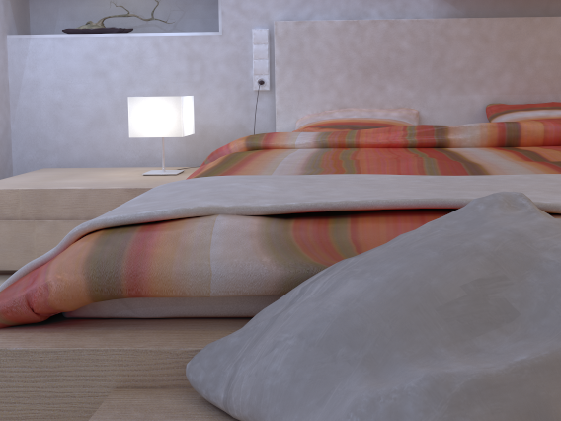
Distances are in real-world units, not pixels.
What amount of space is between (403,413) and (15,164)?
3.73 metres

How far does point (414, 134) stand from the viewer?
2.98m

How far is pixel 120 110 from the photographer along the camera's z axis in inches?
165

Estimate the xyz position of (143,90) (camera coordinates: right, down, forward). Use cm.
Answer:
(-65, -57, 416)

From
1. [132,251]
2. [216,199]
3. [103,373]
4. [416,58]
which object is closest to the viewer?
[103,373]

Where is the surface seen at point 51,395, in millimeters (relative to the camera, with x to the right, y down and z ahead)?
(-297, 241, 1174)

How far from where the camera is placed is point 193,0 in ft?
14.4

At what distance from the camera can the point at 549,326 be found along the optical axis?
3.09 ft

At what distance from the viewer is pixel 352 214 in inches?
54.0

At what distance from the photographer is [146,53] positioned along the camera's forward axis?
4.14m

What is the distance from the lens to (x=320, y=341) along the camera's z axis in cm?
97

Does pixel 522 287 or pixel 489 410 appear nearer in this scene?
pixel 489 410

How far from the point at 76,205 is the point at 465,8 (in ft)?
6.47

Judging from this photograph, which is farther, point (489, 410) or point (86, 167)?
point (86, 167)

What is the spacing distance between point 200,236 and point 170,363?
0.20m

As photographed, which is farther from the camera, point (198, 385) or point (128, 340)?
point (128, 340)

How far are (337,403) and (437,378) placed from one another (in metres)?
0.11

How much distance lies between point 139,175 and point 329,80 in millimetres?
962

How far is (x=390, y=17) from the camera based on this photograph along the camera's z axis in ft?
13.2

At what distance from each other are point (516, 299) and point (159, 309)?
54cm

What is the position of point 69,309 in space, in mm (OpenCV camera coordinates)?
(-295, 138, 1253)

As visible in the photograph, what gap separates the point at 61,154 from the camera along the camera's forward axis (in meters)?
4.24

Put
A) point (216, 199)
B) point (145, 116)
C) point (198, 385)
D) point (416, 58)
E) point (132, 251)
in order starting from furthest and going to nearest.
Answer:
point (416, 58) → point (145, 116) → point (216, 199) → point (132, 251) → point (198, 385)
